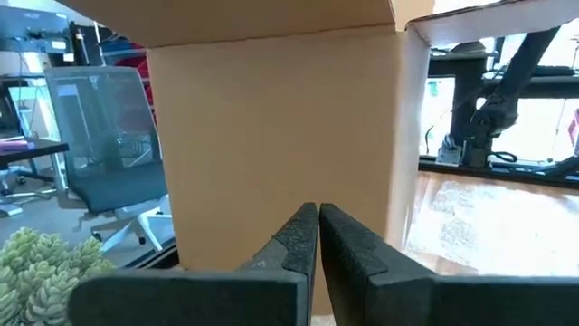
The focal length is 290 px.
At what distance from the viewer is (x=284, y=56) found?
0.228m

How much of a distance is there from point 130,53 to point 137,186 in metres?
1.454

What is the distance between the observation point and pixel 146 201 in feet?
4.538

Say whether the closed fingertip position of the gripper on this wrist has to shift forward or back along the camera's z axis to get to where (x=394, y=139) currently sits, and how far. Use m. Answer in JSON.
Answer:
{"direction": "forward", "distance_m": 0.108}

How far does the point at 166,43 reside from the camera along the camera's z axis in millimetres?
268

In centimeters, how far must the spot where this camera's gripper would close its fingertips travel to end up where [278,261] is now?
4.8

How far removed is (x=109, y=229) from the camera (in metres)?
1.429

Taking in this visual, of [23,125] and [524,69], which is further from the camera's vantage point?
[23,125]

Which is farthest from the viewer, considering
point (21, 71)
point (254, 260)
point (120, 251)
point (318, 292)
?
point (21, 71)

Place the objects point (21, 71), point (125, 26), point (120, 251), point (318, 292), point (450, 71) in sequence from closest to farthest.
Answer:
1. point (125, 26)
2. point (318, 292)
3. point (450, 71)
4. point (120, 251)
5. point (21, 71)

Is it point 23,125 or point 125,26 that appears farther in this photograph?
point 23,125

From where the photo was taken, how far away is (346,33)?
20.5 centimetres

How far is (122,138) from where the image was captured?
4.607ft

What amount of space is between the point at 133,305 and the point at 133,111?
166.7 centimetres

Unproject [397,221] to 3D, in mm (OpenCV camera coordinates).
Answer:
(100, 53, 277)

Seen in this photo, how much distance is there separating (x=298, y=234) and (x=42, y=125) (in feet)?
8.187

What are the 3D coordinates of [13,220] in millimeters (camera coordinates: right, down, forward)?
(-1746, 342, 1816)

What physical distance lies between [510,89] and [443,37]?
0.461m

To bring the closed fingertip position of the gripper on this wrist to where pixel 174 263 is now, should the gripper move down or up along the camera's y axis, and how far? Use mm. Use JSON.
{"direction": "down", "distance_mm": 106}

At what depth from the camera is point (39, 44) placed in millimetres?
1801

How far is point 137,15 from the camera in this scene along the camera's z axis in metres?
0.224

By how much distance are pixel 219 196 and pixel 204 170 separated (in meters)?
0.031

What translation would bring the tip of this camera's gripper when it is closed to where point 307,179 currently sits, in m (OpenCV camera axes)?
(0.003, -0.007, 0.146)

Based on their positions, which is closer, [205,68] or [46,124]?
[205,68]

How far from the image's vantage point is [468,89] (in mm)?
698

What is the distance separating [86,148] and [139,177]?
0.246 meters

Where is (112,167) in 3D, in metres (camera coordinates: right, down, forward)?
(-0.830, 0.006, 1.346)
